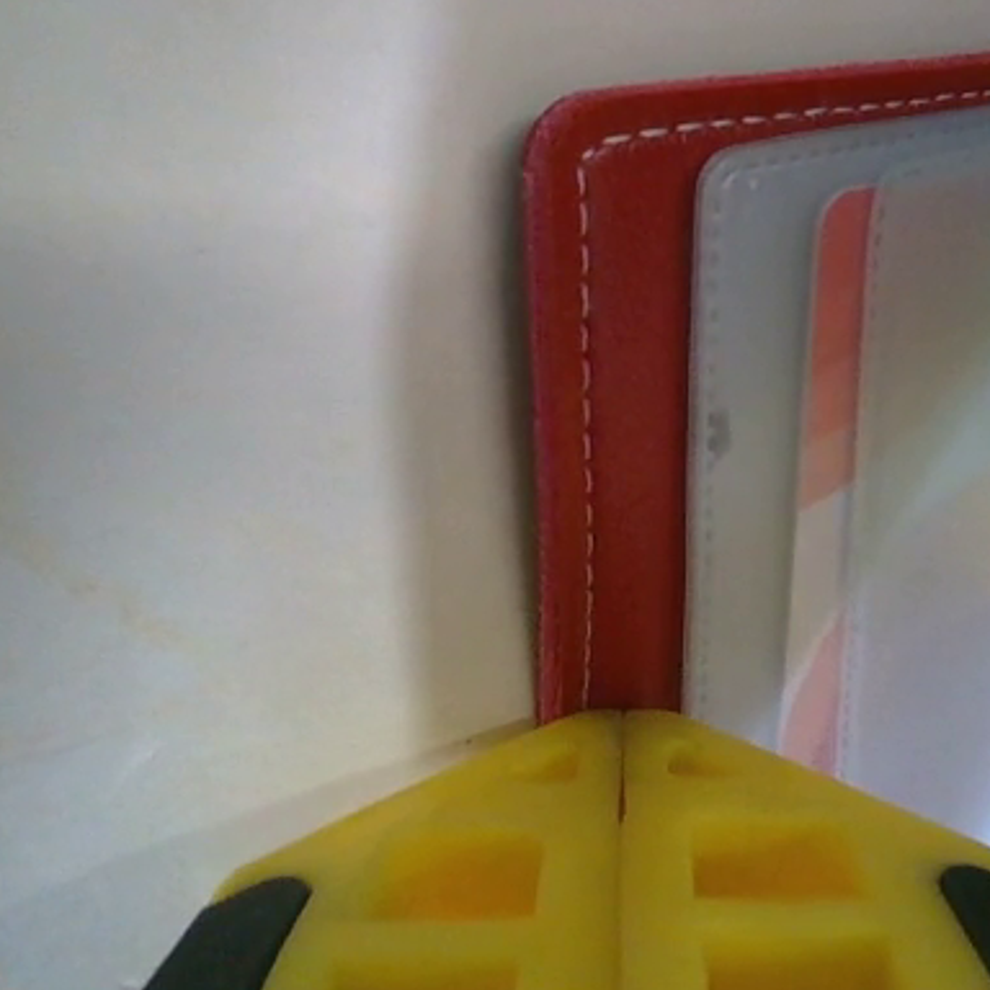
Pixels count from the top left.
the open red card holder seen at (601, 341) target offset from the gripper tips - left by 0.002 metres; up by 0.043 metres; back by 0.001 metres
